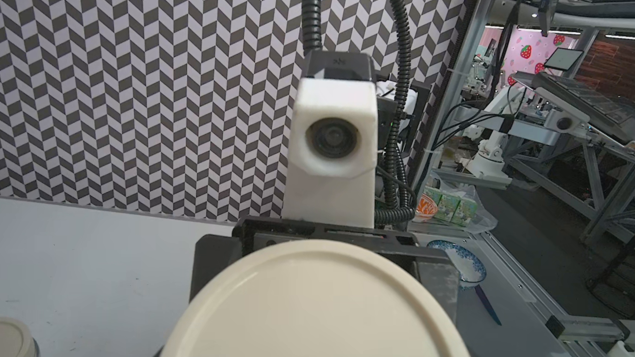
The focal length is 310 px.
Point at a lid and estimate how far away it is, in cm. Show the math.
Position in the image: (312, 344)
Edges: (169, 337), (460, 337)
Span in pixels = 460 - 169 = 291 px
True span ≈ 6.9 cm
Distance = focal length · true span / span in pixels = 310 · 6.9 / 291 = 7.4 cm
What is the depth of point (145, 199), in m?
0.691
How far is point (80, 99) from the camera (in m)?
0.594
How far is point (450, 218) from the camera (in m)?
0.842
